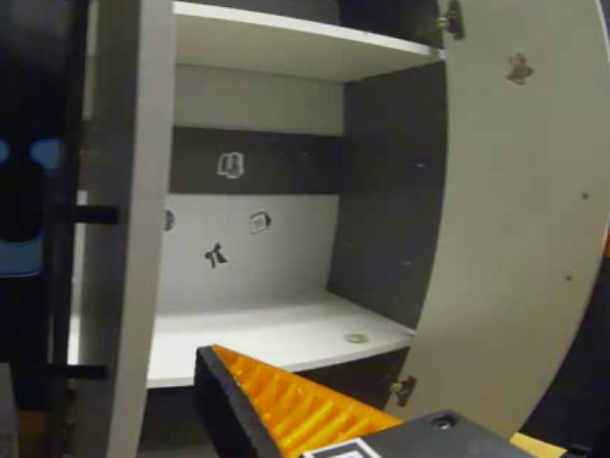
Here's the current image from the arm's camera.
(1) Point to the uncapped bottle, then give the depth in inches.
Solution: No uncapped bottle in view, so I can't say.
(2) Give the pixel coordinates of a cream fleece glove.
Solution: This image doesn't seem to have a cream fleece glove in it.
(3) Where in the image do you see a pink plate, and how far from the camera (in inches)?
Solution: I can't tell, because I don't see any pink plate.
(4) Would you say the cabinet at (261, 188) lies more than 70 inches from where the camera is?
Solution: No.
